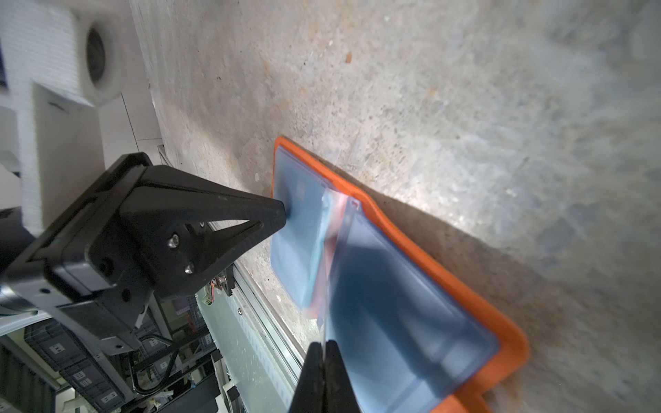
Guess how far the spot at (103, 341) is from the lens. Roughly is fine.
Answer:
112 mm.
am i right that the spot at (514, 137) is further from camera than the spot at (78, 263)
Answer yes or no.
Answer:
No.
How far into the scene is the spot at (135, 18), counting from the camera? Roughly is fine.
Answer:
365 mm.
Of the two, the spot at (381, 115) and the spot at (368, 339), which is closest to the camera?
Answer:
The spot at (381, 115).
